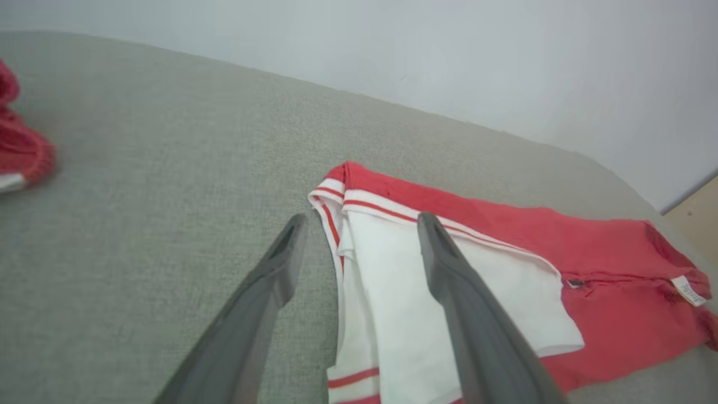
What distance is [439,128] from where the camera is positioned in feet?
1.245

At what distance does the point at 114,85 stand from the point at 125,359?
0.243m

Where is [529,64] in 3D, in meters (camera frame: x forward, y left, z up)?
(0.560, -0.368, 0.318)

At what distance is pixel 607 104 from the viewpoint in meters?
0.648

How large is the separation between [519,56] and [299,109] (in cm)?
51.9

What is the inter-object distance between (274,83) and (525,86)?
565 mm

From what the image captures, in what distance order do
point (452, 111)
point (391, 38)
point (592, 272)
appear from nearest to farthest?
1. point (592, 272)
2. point (391, 38)
3. point (452, 111)

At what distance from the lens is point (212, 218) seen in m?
0.172

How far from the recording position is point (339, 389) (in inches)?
5.19

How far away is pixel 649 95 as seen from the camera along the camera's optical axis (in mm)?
640

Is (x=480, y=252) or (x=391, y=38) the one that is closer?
(x=480, y=252)

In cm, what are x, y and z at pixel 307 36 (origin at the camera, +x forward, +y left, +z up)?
(48.1, 8.7, 31.9)

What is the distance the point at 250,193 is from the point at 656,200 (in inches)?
55.56

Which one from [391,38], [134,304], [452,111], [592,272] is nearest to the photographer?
[134,304]

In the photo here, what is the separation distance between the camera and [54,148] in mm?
172

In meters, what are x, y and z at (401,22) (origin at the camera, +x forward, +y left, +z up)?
(0.483, -0.082, 0.346)

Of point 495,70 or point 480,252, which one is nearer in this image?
point 480,252

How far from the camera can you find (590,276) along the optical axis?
0.748ft

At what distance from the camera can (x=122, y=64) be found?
265 mm

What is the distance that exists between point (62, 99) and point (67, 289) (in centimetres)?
17.9

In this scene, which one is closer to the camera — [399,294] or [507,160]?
[399,294]

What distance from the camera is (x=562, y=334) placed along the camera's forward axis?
0.168 metres

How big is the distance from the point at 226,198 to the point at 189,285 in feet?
0.206
